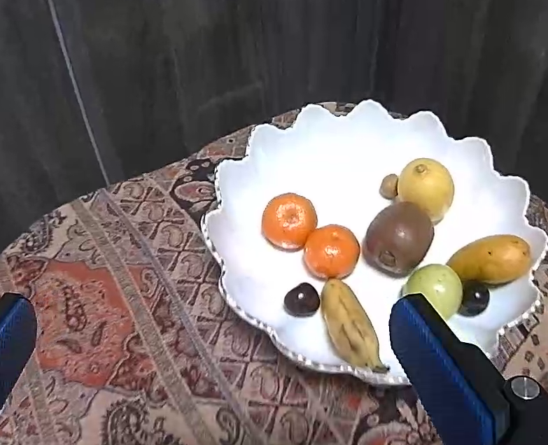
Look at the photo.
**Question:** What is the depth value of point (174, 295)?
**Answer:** Somewhere near 14.0 inches.

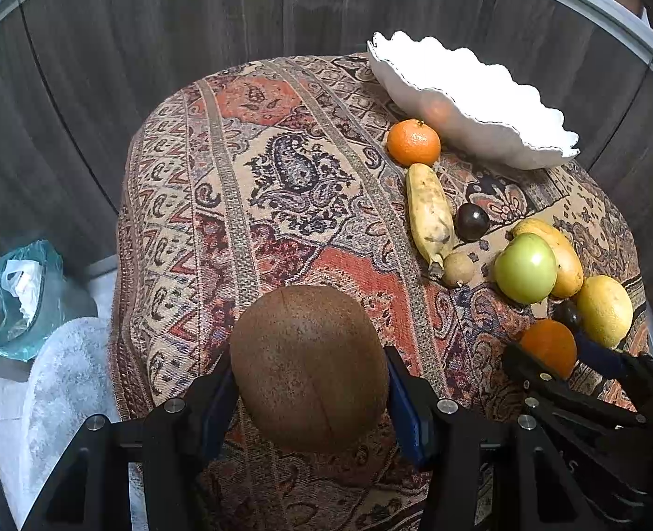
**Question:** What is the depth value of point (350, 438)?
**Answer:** Somewhere near 3.3 inches.

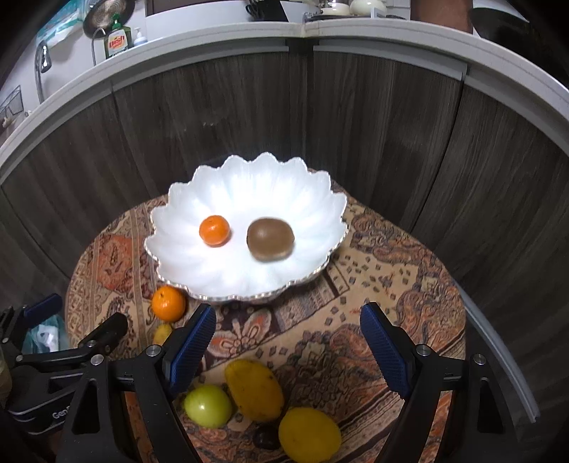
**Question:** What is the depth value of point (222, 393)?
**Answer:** Somewhere near 6.8 inches.

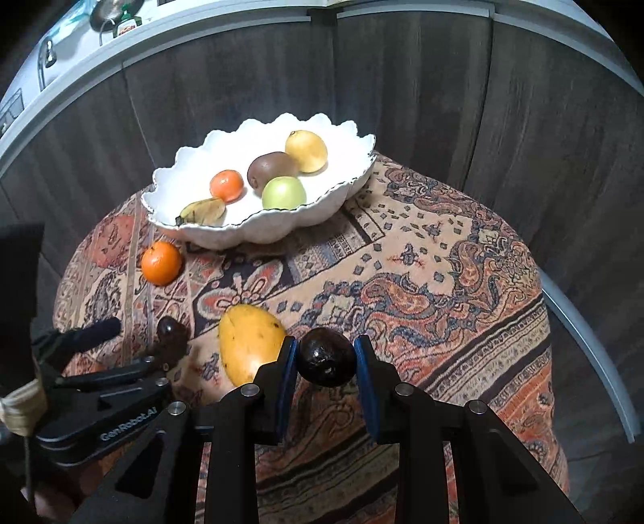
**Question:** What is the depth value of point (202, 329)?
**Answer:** Somewhere near 7.6 inches.

